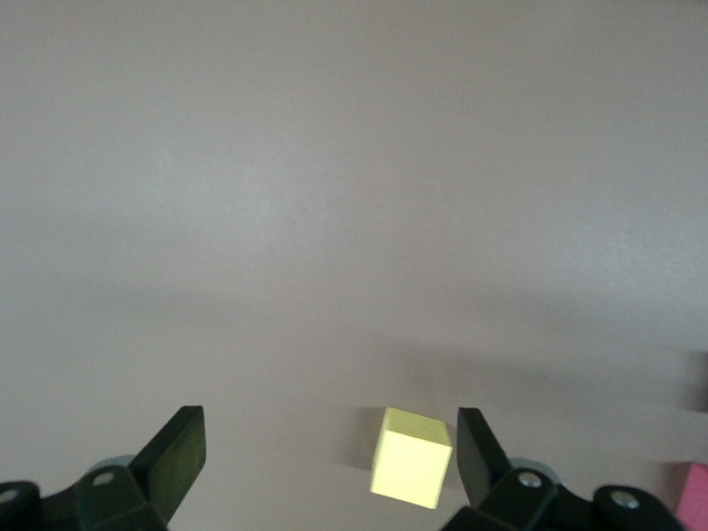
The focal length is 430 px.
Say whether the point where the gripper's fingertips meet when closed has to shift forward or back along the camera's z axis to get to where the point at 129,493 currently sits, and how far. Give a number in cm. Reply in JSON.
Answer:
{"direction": "back", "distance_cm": 6.6}

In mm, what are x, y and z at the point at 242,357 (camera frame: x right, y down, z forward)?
(-125, 95, 466)

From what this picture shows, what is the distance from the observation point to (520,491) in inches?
3.97

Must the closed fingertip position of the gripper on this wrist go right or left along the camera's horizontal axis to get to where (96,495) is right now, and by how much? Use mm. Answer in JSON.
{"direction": "left", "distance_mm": 50}

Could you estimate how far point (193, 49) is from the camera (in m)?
0.45

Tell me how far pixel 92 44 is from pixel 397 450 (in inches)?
20.81

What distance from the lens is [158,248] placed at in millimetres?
468

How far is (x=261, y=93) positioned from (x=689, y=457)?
57.7cm

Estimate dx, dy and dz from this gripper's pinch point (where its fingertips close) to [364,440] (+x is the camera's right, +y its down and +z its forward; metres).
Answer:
(0.018, 0.121, 0.295)

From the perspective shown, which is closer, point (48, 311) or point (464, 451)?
point (464, 451)

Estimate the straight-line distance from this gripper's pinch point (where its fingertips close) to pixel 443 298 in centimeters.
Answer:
29.8

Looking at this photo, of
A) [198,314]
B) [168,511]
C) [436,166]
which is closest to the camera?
[168,511]

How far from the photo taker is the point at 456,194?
0.44m

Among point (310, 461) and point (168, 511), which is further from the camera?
point (310, 461)

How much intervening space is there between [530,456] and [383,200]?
30.7cm

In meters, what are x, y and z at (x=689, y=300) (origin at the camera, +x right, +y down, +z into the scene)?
(0.331, 0.030, 0.424)

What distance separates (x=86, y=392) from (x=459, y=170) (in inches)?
18.90

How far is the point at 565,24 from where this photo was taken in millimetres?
420

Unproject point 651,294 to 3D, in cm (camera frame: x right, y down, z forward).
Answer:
(29.4, 2.5, 42.6)

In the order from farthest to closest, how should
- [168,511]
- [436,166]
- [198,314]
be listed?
1. [198,314]
2. [436,166]
3. [168,511]

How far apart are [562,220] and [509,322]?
116 mm

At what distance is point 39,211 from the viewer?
1.566ft

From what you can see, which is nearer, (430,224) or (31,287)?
(430,224)

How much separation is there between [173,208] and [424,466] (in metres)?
0.37

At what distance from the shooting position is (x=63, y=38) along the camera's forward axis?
464mm

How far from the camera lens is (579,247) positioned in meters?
0.43

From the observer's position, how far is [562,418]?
440 millimetres
